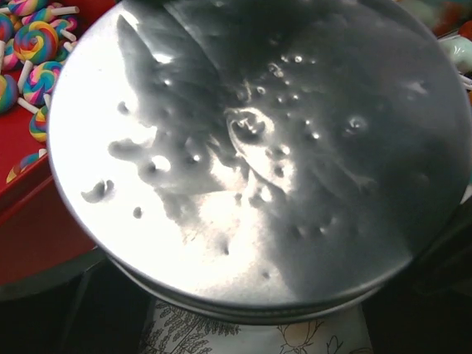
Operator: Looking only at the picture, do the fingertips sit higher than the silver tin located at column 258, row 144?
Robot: no
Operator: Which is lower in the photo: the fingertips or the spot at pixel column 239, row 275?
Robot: the spot at pixel column 239, row 275
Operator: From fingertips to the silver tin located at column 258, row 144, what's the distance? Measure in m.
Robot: 0.093 meters
